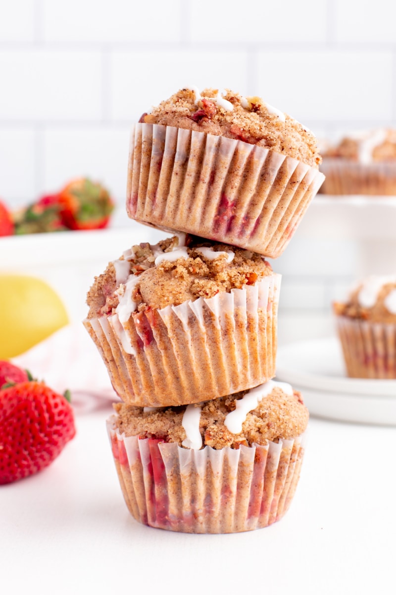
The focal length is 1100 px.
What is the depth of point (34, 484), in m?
0.455
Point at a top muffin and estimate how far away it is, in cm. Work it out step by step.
Position in the image: (236, 121)
Edges: (163, 101), (315, 142)
Size in pixels = √((315 − 163)² + (142 − 101)²) = 157 px
Real size ≈ 5.5 cm
Distance from the camera = focal length × real size / size in pixels = 1100 × 5.5 / 157 = 38.5 cm
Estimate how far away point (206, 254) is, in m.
0.396
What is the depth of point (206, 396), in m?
0.395
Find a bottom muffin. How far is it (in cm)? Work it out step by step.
Position in the image: (211, 459)
Edges: (118, 475), (301, 445)
Size in pixels = √((301 − 118)² + (475 − 445)²) = 185 px
Real size ≈ 6.8 cm
Distance from the camera = focal length × real size / size in pixels = 1100 × 6.8 / 185 = 40.4 cm
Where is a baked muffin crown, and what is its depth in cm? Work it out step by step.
Position in the image: (222, 418)
Edges: (118, 427), (306, 413)
Size in pixels = √((306 − 118)² + (427 − 413)²) = 189 px
Real size ≈ 6.9 cm
Distance from the camera = focal length × real size / size in pixels = 1100 × 6.9 / 189 = 40.2 cm
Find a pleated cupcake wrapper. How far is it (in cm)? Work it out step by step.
Position in the image: (217, 188)
Edges: (128, 164), (306, 208)
Size in pixels = √((306 − 128)² + (208 − 164)²) = 183 px
Real size ≈ 6.5 cm
Distance from the camera = focal length × real size / size in pixels = 1100 × 6.5 / 183 = 39.1 cm
